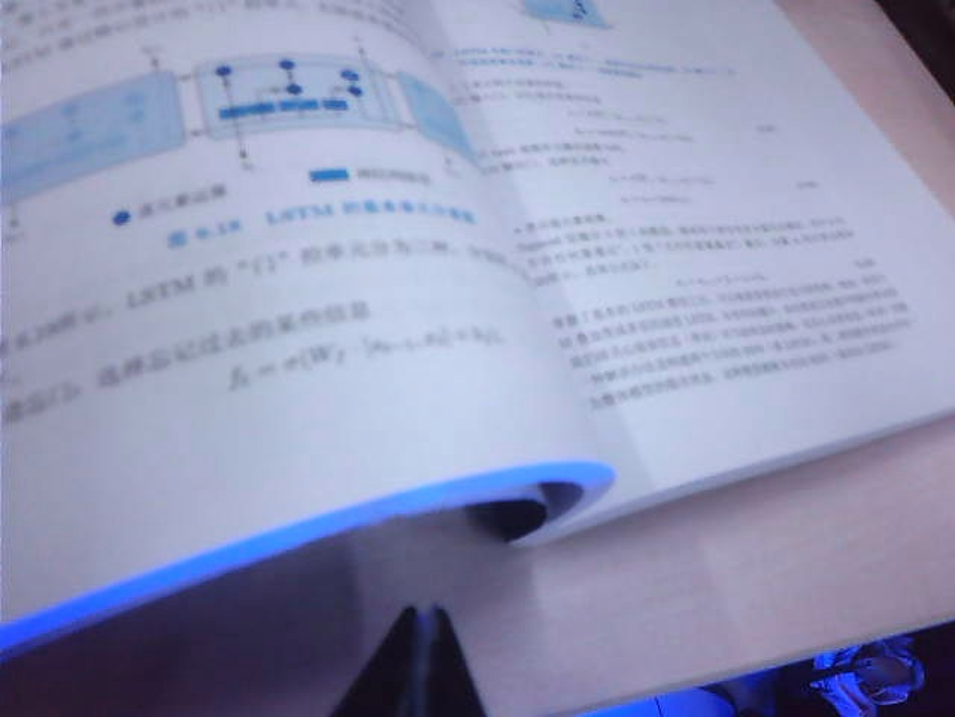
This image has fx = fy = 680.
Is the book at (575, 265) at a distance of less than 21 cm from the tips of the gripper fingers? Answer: Yes.
